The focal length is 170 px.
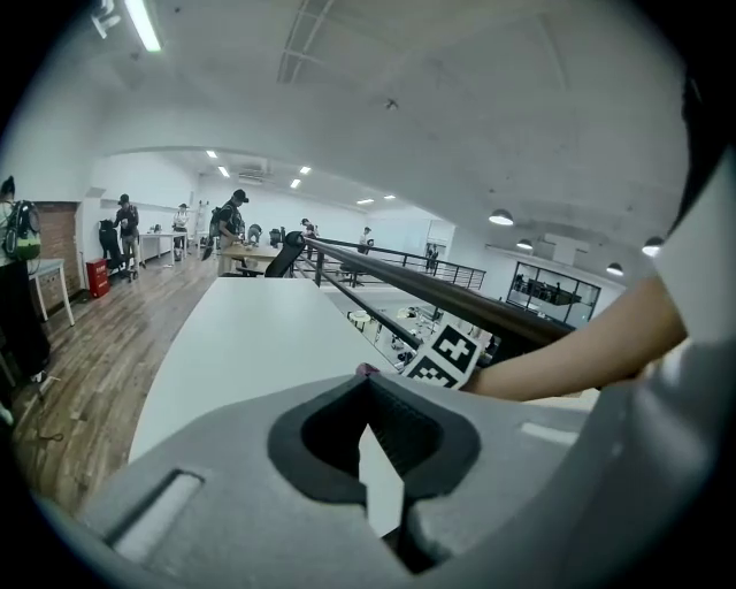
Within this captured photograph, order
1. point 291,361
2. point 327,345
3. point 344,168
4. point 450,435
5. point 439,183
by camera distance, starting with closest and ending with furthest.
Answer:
point 450,435, point 291,361, point 327,345, point 344,168, point 439,183

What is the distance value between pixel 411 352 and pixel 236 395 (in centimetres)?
536.3

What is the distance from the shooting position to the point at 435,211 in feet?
13.642

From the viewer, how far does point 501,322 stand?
12.87 inches

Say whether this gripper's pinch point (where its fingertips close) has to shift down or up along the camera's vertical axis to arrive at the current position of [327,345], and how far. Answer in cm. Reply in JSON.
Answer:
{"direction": "down", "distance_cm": 10.9}

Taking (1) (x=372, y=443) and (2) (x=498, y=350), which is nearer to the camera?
(1) (x=372, y=443)

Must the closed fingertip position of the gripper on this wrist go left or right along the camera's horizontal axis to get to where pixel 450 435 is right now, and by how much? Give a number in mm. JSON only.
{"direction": "right", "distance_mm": 63}

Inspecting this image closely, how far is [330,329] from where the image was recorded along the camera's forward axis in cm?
60.8

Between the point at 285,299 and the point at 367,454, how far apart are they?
27.82 inches

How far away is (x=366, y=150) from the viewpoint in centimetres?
254.0

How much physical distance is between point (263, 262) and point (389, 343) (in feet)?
13.059

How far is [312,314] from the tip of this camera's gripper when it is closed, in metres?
0.630

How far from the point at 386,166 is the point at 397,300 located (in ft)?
9.682

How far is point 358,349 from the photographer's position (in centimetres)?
52.9

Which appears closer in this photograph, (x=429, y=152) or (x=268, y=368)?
(x=268, y=368)

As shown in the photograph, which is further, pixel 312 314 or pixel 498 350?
pixel 312 314

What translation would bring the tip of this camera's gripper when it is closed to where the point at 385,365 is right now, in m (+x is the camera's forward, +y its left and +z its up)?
(0.360, -0.040, -0.151)

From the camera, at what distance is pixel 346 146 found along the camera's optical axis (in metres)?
2.389

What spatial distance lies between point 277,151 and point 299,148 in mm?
338

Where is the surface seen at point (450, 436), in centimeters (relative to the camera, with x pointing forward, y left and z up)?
(11.8, -7.1, -12.5)

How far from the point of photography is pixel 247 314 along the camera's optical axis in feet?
1.897

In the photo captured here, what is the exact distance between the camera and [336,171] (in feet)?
8.639

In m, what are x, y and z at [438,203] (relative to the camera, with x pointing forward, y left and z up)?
(3.955, -1.773, 2.301)

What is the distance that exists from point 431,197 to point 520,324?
4.380 m

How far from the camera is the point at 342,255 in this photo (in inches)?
39.82

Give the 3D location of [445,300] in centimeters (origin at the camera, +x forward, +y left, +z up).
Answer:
(45.1, -20.9, -2.1)

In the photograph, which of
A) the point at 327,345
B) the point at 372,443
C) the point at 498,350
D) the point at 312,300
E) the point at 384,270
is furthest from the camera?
the point at 312,300
